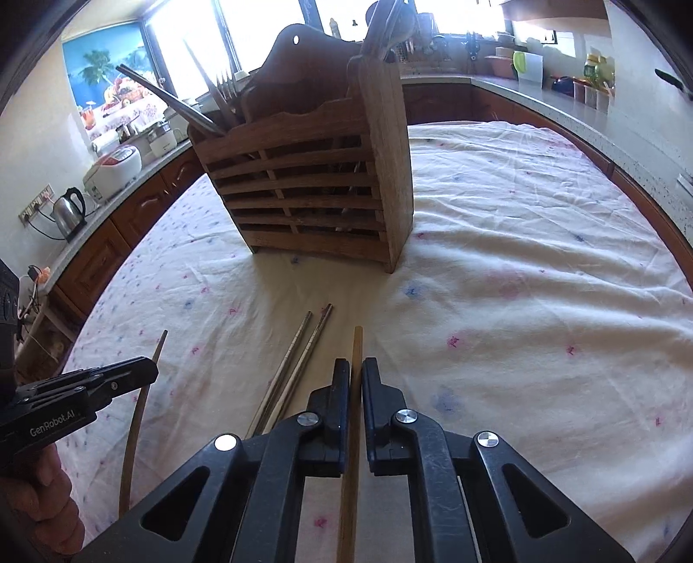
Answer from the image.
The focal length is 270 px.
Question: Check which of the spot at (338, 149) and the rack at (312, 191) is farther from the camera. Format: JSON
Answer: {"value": "rack at (312, 191)"}

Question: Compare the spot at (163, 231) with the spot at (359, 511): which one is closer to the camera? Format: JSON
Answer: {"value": "spot at (359, 511)"}

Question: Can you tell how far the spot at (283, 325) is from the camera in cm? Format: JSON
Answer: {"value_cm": 17.3}

